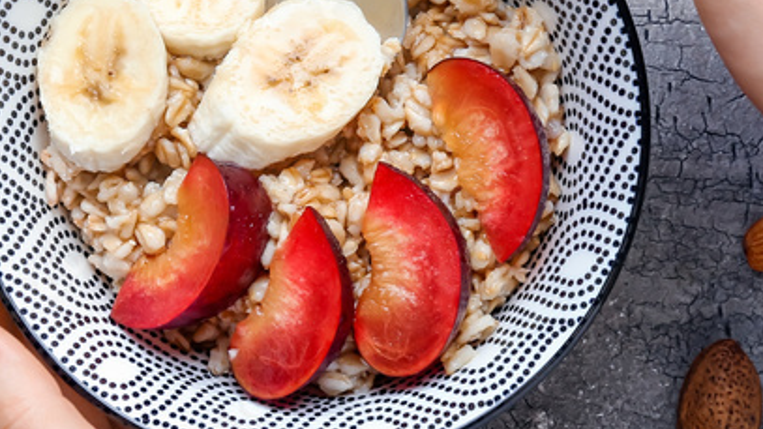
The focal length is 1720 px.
range to the surface at <415, 117> (cm) = 40.2
viewer distance to the plum slice at <409, 276> (cm) = 38.3
the surface at <420, 32> range from camera (cm) = 40.9
